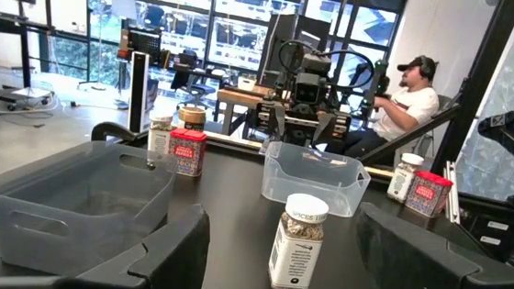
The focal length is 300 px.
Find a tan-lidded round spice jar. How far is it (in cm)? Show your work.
Pixel: (191, 115)
Opposite edges: (179, 116), (204, 120)
Size in pixels = √((204 − 179)² + (120 − 116)²) = 25 px
Real size ≈ 5.3 cm
Distance from the camera = focal length × real size ÷ size in pixels = 300 × 5.3 ÷ 25 = 63.6 cm
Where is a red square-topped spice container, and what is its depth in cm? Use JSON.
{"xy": [187, 138], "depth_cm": 55.0}
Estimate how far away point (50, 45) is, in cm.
348.1
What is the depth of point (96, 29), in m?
3.374
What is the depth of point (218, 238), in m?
0.361
